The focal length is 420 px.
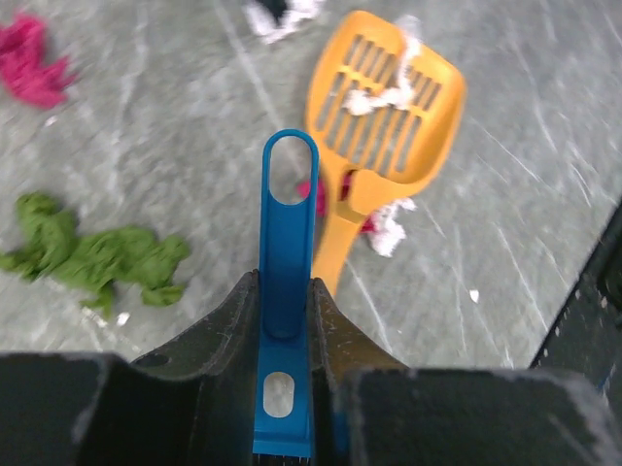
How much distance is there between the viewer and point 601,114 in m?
0.383

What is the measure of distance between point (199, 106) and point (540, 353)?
315mm

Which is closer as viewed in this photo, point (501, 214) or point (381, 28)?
point (381, 28)

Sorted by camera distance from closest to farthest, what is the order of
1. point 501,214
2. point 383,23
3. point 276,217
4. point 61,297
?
1. point 276,217
2. point 61,297
3. point 383,23
4. point 501,214

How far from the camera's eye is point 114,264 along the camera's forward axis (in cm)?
22.8

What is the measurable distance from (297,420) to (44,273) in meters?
0.159

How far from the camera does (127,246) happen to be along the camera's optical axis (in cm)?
23.4

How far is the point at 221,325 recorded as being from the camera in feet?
0.332

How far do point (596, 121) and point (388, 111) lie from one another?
21.3 cm

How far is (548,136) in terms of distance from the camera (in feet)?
1.177

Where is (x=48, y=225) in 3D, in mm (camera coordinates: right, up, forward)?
(-134, 4, 209)

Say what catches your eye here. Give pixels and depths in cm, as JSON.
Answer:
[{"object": "green wad", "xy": [87, 254], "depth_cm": 22.9}, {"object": "blue brush", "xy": [287, 215], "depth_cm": 14.0}, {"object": "orange scoop", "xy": [384, 116], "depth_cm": 30.8}]

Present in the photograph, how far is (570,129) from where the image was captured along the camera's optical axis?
36.8cm

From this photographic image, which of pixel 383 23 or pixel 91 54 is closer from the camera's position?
pixel 91 54

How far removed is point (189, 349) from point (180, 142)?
20.0cm

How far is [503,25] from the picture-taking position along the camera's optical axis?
0.357 metres

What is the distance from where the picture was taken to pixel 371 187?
24.9 cm

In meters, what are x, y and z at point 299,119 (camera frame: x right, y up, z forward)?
(-0.008, 0.077, 0.287)
